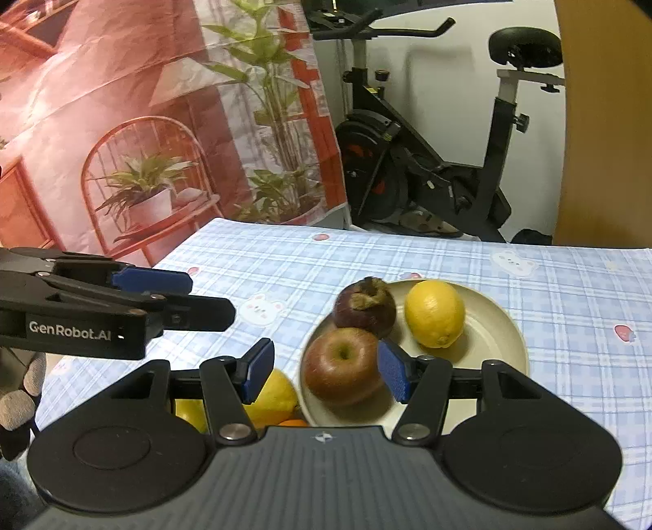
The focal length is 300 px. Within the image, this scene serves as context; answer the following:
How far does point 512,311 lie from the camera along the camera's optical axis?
0.263 m

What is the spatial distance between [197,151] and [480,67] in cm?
99.2

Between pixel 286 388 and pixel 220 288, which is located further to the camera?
pixel 220 288

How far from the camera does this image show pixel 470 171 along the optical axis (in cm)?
83.9

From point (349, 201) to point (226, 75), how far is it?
756mm

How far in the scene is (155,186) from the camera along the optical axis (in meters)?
0.770

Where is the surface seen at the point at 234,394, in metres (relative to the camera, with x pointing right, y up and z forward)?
(-0.024, -0.032, 0.074)

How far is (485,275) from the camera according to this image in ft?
1.036

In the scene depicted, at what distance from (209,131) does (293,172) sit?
33.1cm

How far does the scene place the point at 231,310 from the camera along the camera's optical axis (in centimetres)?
16.1

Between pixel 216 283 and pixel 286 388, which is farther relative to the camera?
pixel 216 283

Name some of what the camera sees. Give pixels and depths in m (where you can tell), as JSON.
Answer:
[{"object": "apple", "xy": [342, 363], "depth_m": 0.205}, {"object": "mangosteen", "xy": [365, 306], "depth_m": 0.245}, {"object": "orange fruit", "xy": [291, 423]}, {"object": "lemon", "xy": [434, 312], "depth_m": 0.227}]

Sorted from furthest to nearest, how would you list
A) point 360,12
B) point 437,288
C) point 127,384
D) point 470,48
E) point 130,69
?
1. point 360,12
2. point 470,48
3. point 130,69
4. point 437,288
5. point 127,384

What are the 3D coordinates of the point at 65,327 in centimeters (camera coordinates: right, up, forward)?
(-9.4, -2.0, 7.9)

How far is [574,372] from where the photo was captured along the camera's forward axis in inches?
7.33

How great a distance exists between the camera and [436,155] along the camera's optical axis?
2.896 feet

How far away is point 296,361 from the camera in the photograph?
0.283 m

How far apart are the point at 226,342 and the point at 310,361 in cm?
14.7
